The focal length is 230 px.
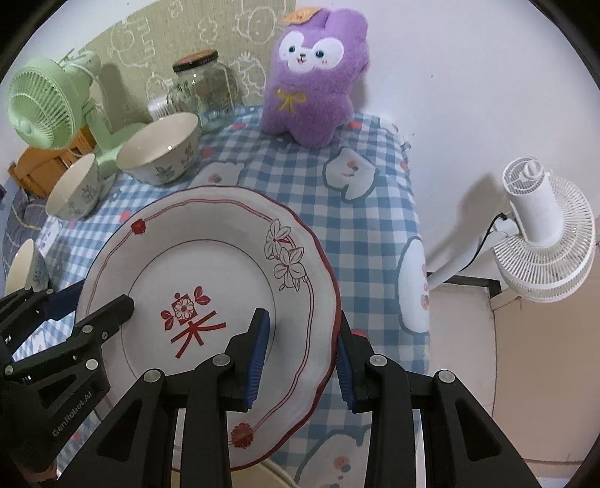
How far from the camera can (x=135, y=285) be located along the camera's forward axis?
5.35 inches

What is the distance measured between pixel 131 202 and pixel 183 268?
22.5 centimetres

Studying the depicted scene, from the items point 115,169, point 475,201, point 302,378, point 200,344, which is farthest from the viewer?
point 475,201

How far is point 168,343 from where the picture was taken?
0.122m

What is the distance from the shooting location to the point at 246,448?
2.93 inches

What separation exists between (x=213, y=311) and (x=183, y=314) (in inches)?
0.83

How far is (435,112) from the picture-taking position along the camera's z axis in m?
0.305

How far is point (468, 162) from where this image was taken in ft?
1.238

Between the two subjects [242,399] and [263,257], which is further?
[263,257]

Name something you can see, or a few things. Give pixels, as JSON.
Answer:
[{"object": "medium bowl", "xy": [73, 192]}, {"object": "large bowl", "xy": [161, 150]}, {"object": "small bowl", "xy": [23, 267]}, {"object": "white fan", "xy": [544, 233]}]

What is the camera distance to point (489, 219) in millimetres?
511

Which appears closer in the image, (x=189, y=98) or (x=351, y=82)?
(x=351, y=82)

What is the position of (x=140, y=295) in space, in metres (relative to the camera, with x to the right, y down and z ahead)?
(-0.111, 0.026, 0.134)

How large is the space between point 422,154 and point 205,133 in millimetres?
423

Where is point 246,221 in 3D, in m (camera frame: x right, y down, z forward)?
(-0.031, -0.022, 0.136)

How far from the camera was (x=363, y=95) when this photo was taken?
0.316 metres

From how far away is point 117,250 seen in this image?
0.421 feet

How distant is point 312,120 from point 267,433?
12.25 inches
